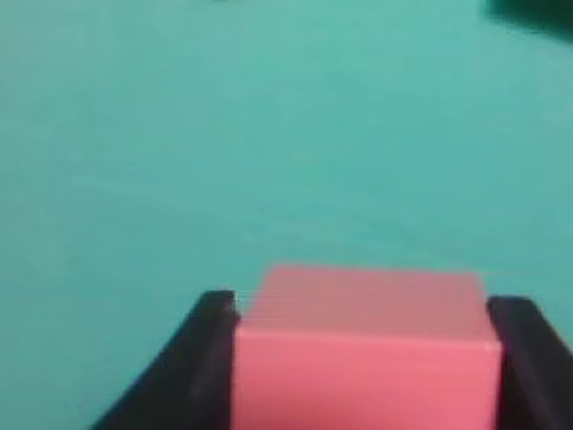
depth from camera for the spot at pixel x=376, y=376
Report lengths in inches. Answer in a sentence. The distance from the camera to the spot at pixel x=376, y=376 is 4.1 inches.
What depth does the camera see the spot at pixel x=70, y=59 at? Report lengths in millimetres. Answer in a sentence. From where the picture was taken, the spot at pixel x=70, y=59 is about 234 millimetres away.
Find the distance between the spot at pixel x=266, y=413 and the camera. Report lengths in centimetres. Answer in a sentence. In this image, the depth of the spot at pixel x=266, y=413 is roughly 10.6 centimetres.
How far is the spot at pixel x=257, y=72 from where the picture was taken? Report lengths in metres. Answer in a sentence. From where the picture was taken, the spot at pixel x=257, y=72 is about 0.223 metres away.
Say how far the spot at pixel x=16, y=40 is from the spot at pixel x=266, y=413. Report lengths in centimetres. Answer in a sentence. The spot at pixel x=16, y=40 and the spot at pixel x=266, y=413 are 16.0 centimetres apart.
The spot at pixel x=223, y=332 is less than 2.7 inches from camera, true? no
